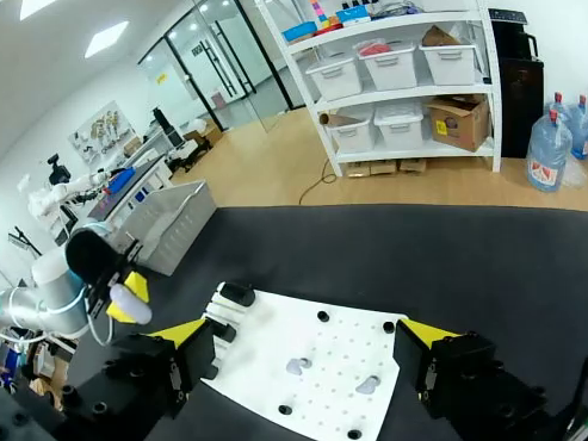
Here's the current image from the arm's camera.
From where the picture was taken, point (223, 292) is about three hundred fifty-two millimetres away.
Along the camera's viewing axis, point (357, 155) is one thousand six hundred fifty-five millimetres out.
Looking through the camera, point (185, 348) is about seventy-six millimetres away.
